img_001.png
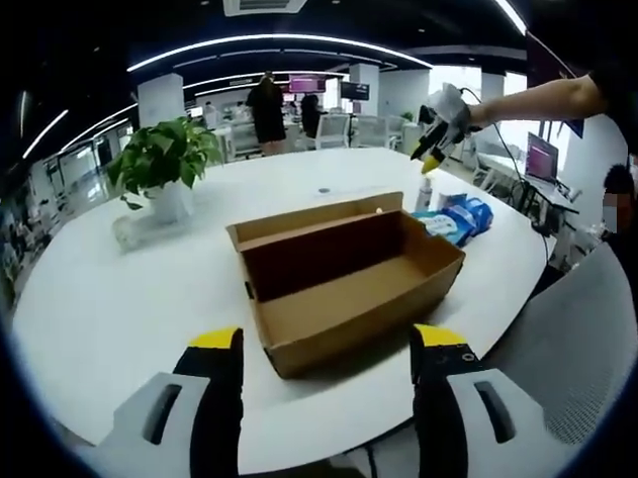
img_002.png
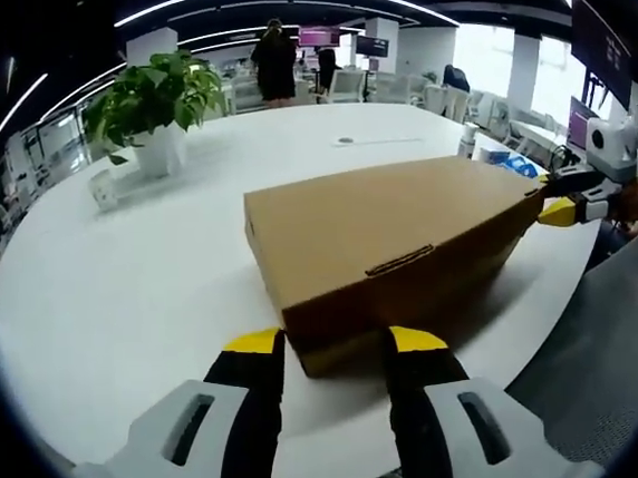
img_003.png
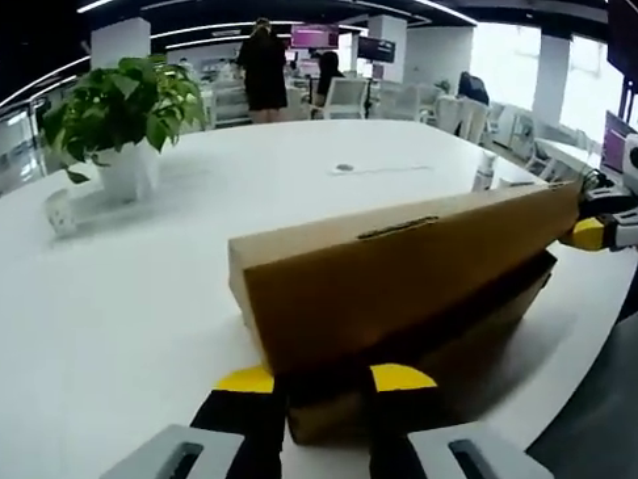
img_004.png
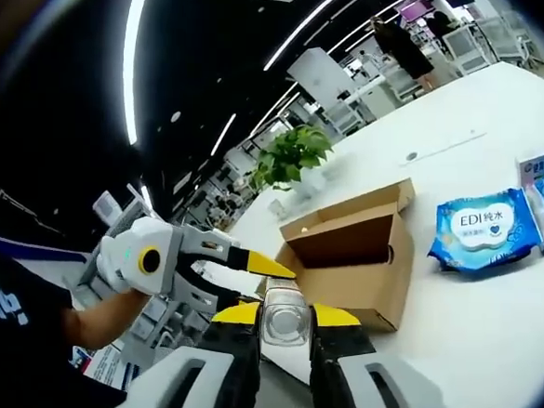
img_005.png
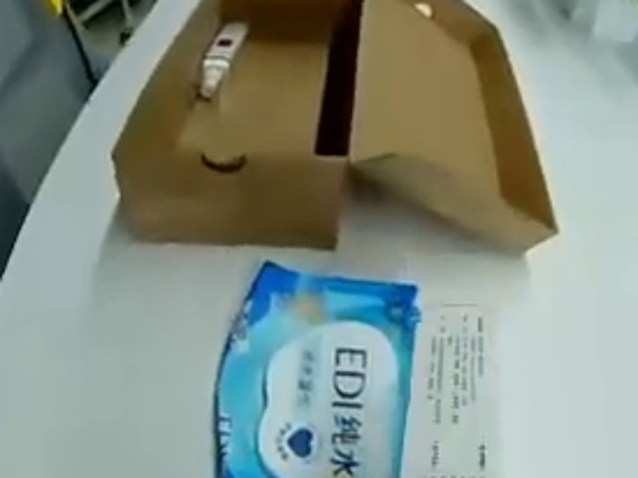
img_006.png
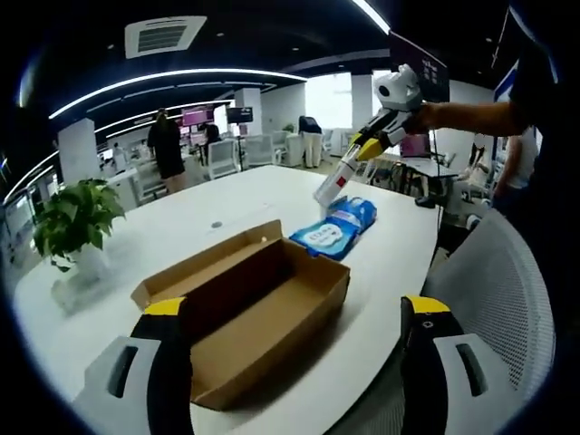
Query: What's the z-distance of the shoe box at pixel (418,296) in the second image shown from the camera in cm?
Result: 12.1 centimeters
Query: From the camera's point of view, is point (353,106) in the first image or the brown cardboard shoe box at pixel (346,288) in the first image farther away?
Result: Point (353,106) in the first image
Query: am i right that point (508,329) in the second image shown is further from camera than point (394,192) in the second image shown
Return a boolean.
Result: True
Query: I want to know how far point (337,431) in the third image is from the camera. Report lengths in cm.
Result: 17.7 centimeters
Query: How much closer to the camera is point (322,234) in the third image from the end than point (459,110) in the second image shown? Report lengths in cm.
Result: 281.4 centimeters
